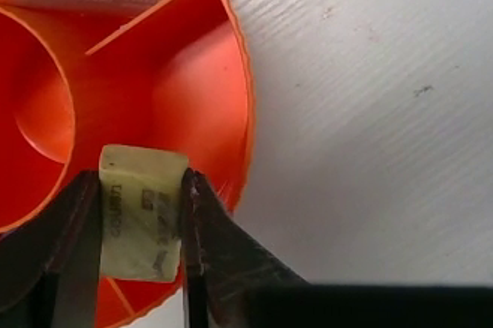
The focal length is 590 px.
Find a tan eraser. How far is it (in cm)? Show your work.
Pixel: (143, 232)
Edges: (135, 281), (144, 148)
Span in pixels = √((144 - 135)² + (281 - 148)²) = 133 px
True span ≈ 3.3 cm
Depth = focal length × true span / span in pixels = 590 × 3.3 / 133 = 14.6 cm
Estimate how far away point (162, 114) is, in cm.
24.0
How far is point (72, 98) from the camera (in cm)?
14.9
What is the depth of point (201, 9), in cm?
19.2
